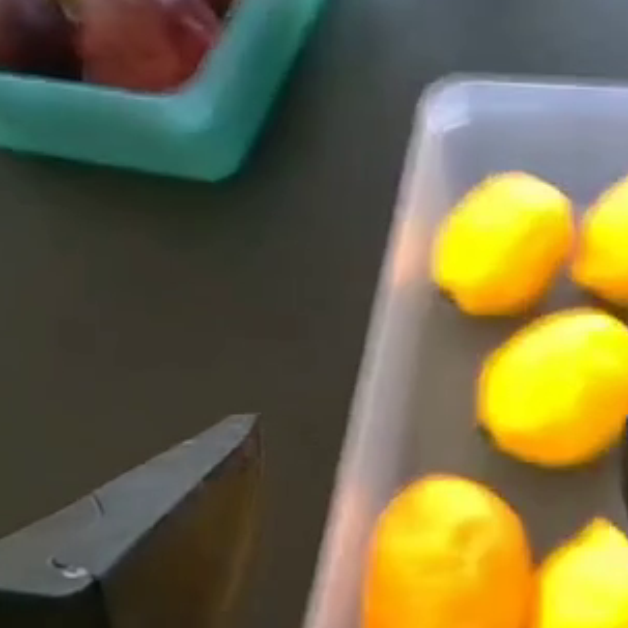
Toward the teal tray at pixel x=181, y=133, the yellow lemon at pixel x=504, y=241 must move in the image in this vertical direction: up.
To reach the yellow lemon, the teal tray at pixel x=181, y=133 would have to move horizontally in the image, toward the right.
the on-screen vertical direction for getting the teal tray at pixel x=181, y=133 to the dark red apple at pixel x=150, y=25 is up
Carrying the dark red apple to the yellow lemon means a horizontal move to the right in the frame.
